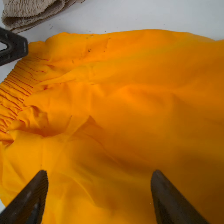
**what move, relative to the hand itself, reaches the orange cloth located at (x=140, y=100)
(in m) Just the number. Count right and up and forward as positive.**
0.051, 0.001, 0.092

